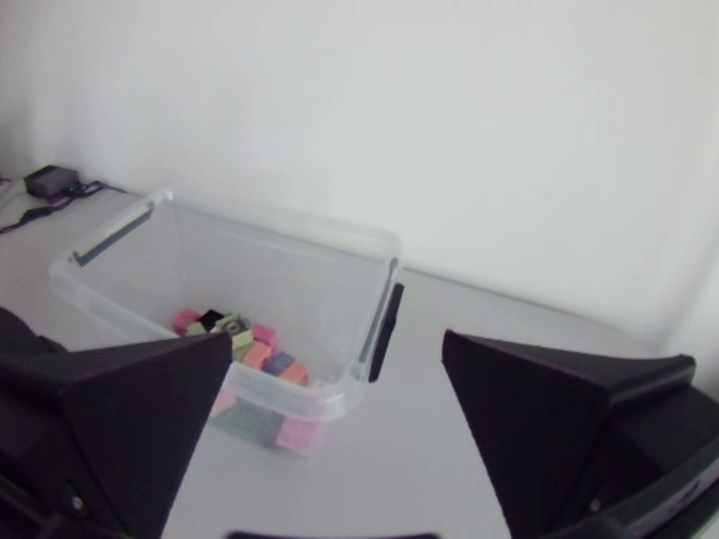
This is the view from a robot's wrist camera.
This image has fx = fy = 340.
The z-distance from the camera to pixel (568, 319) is 506 millimetres.
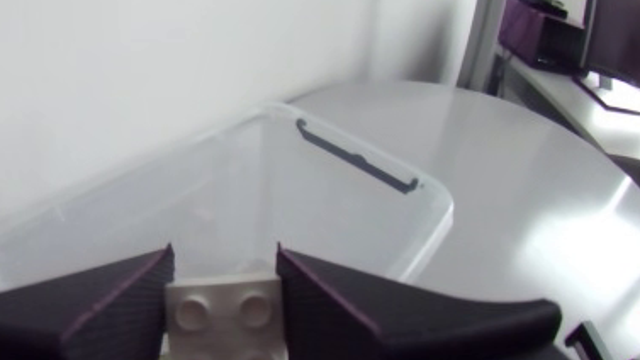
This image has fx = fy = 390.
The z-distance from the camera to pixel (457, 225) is 516 millimetres.
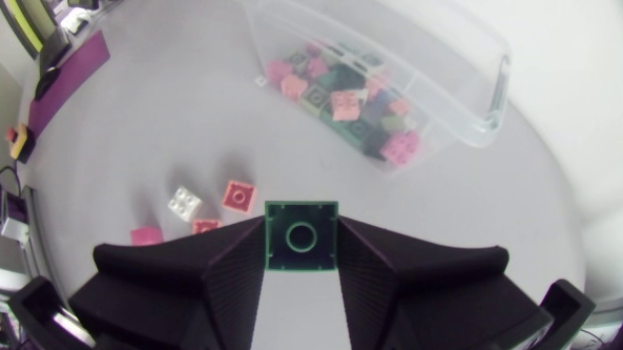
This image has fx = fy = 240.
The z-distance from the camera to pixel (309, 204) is 99 millimetres.
